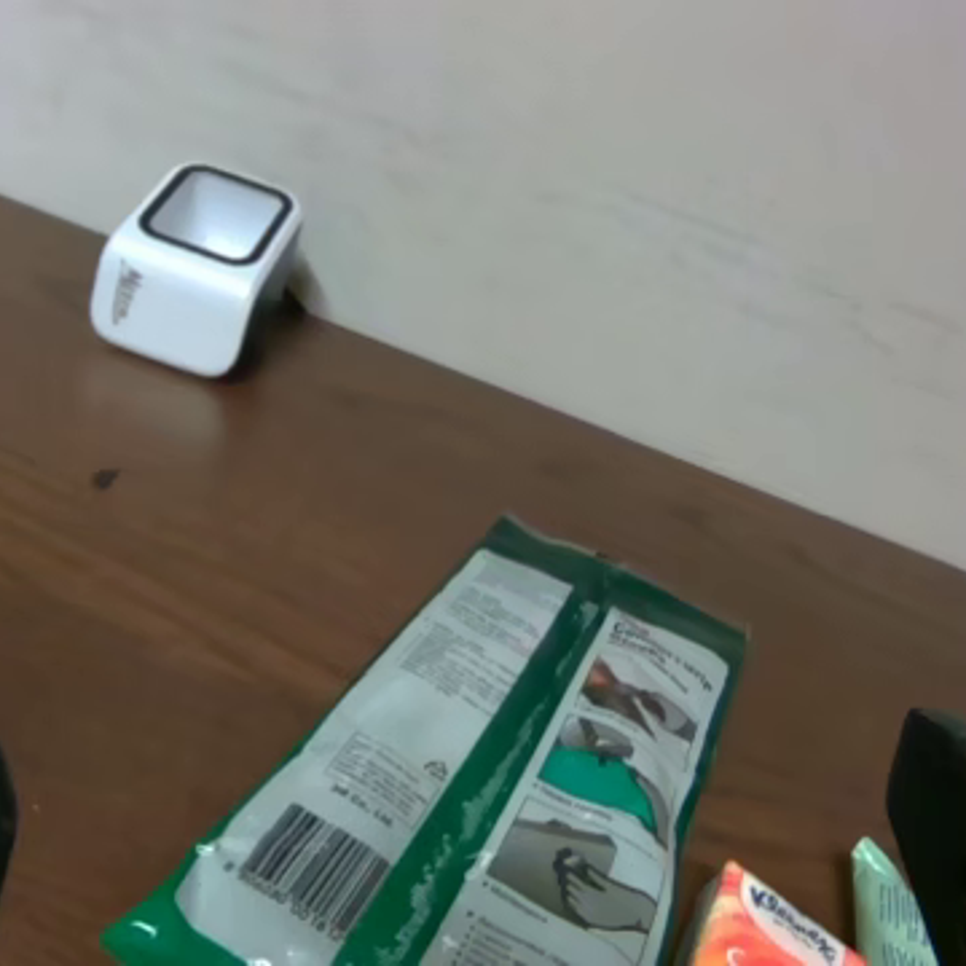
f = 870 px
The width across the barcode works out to four centimetres.
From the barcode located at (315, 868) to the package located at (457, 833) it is five centimetres.
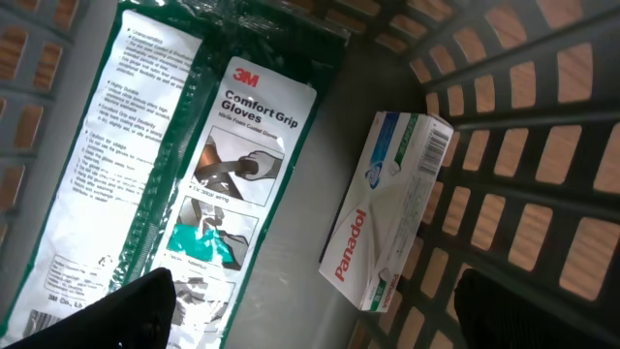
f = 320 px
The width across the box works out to five centimetres.
